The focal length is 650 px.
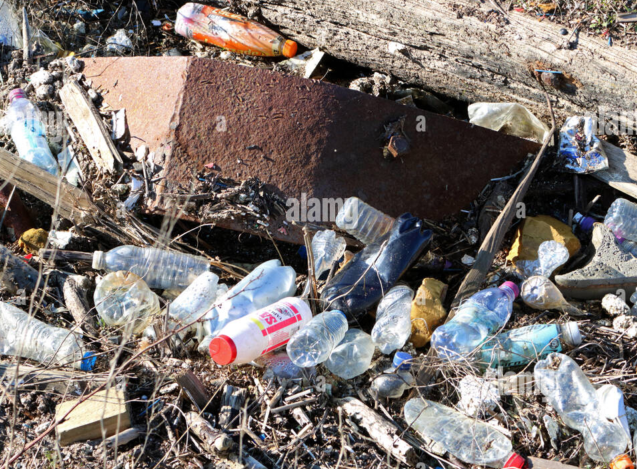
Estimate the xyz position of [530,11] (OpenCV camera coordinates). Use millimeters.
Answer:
(981, -1028, 3004)

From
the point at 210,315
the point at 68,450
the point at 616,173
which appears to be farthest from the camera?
the point at 616,173

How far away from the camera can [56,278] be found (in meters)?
2.70

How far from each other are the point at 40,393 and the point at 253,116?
1342 millimetres

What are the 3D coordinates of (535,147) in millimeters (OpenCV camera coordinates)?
(1008, -403, 3014)

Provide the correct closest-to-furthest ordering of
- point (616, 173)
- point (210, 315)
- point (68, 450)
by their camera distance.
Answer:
point (68, 450)
point (210, 315)
point (616, 173)

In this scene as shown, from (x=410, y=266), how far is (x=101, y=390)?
1277 millimetres

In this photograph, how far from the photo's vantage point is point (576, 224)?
9.63ft

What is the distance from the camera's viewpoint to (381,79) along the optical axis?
3.36 m

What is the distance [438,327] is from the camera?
8.17 ft

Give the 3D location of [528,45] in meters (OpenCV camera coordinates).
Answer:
(0.96, -0.86, 2.96)

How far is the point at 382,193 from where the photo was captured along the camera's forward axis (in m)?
2.80

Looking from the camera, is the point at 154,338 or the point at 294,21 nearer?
the point at 154,338

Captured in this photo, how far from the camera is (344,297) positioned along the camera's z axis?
256 cm

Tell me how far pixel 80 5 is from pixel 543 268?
10.0ft

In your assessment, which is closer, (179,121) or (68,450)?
(68,450)

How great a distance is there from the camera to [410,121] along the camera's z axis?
282 centimetres

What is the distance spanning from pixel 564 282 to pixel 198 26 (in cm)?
236

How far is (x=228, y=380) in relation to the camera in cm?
233

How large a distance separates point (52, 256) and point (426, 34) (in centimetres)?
203

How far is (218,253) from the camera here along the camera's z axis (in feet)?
9.23

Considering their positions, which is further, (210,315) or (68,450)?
(210,315)

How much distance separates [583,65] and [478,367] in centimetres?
146
